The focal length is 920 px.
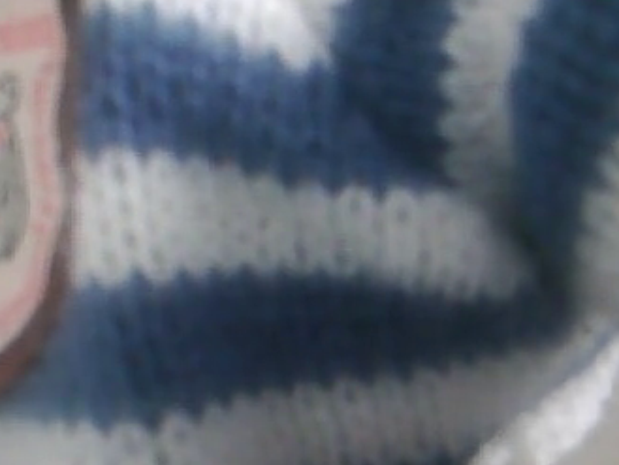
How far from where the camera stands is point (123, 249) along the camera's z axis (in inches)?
3.00

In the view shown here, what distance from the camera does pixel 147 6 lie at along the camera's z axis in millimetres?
77

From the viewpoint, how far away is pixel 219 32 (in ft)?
0.257

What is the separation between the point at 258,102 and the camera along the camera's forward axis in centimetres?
7.9

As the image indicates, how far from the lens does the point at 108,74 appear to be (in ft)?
0.251

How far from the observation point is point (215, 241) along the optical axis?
78 millimetres

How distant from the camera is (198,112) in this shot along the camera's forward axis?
3.06 inches

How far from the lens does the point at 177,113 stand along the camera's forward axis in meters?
0.077
